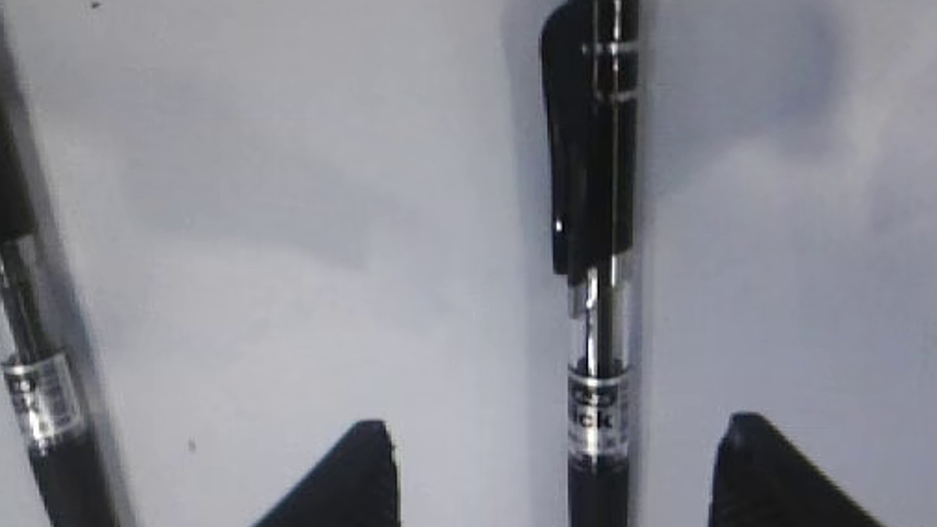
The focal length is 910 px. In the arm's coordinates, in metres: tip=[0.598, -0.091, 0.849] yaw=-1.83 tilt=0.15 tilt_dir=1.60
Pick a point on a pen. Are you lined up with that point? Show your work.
Pen: pixel (587, 38)
Where the gripper would land: (575, 295)
Gap right in the picture ≈ 0.001 m
Gap up in the picture ≈ 0.044 m
Picture right, in the arm's axes = (cos(yaw), sin(yaw)) = (cos(-1.83), sin(-1.83)) = (-0.256, -0.967)
Picture up, in the arm's axes = (-sin(yaw), cos(yaw)) = (0.967, -0.256)
Move = gap right · picture right + gap up · picture up = 0.001 · (-0.256, -0.967) + 0.044 · (0.967, -0.256) = (0.042, -0.012) m
Target = tip + move = (0.598, -0.091) + (0.042, -0.012) = (0.640, -0.103) m
Length of the move = √(0.042² + (-0.012)²) = 0.044 m
Lined up (within 0.02 m)? 0.044 ≥ 0.02, so no
